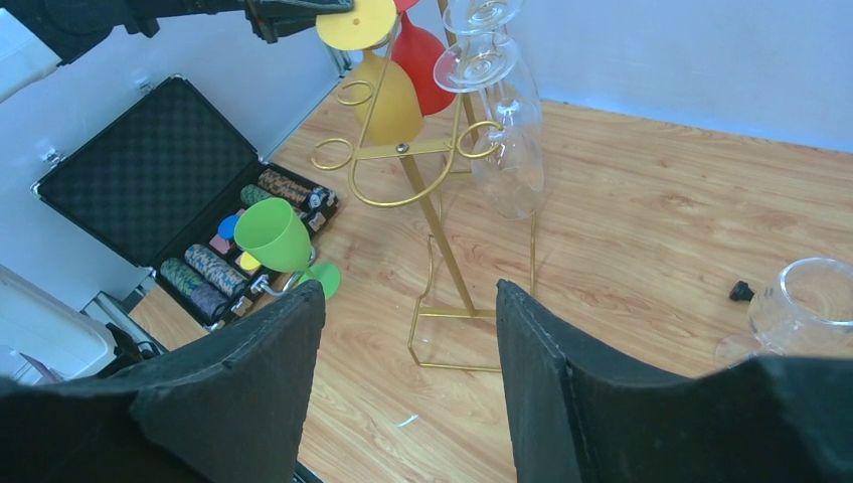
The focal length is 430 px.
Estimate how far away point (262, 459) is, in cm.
9.6
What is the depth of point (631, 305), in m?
0.542
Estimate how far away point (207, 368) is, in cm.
7.6
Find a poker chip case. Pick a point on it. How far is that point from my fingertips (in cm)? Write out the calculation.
Where the fingertips would meet: pixel (404, 291), depth ≈ 14.9 cm
Poker chip case: pixel (167, 173), depth ≈ 76.4 cm
Ahead = object depth − fingertip depth = 76.4 − 14.9 = 61.5 cm
Right of the fingertips ≈ -44.8 cm
Down from the fingertips ≈ -13.5 cm
Total distance = √(ahead² + right² + down²) = √(61.5² + (-44.8)² + (-13.5)²) = 77.3 cm
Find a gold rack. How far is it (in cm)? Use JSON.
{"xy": [443, 146], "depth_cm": 30.5}
